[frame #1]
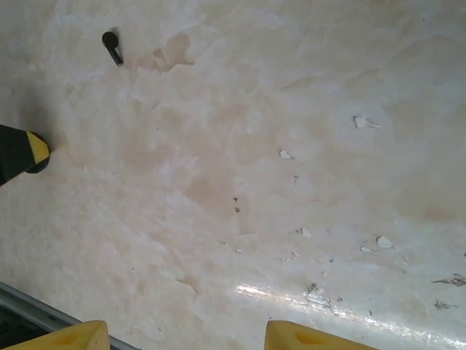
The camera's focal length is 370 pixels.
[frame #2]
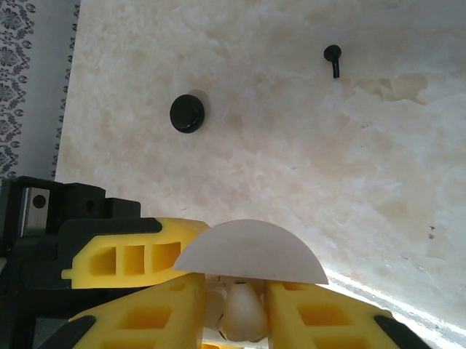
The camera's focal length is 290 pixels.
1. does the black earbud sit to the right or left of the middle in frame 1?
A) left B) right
A) left
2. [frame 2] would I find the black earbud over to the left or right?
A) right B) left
A) right
